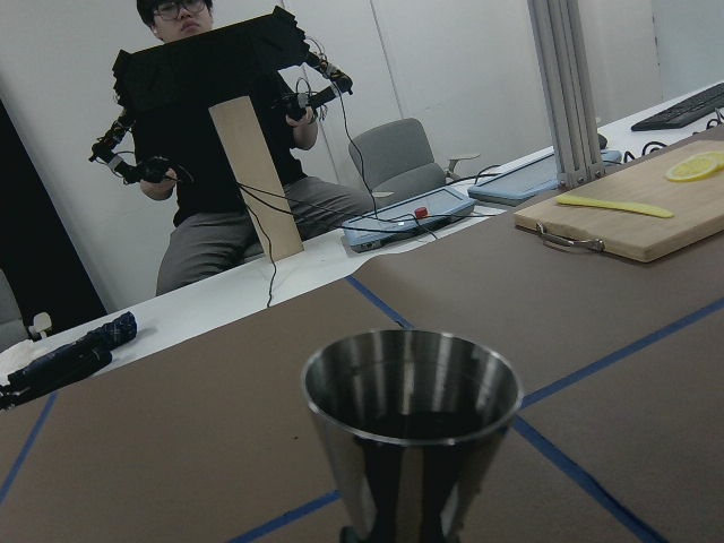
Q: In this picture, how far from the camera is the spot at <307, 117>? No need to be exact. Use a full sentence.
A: From the viewpoint of this photo, the spot at <307, 117> is 1.5 m away.
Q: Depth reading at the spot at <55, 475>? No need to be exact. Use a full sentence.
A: The spot at <55, 475> lies at roughly 0.5 m from the camera.
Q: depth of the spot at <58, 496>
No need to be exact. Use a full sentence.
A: In camera coordinates, the spot at <58, 496> has a depth of 0.4 m.
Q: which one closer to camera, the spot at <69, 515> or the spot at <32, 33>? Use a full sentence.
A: Of the spot at <69, 515> and the spot at <32, 33>, nearest the camera position is the spot at <69, 515>.
